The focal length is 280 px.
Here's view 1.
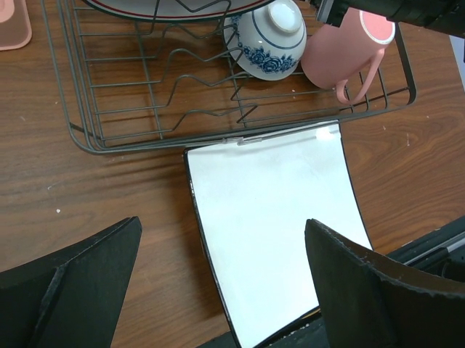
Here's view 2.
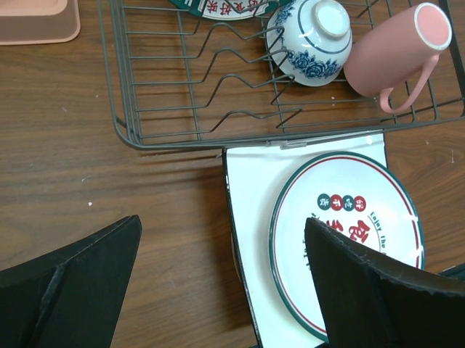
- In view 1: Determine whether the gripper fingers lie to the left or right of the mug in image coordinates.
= left
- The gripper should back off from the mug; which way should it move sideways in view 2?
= left
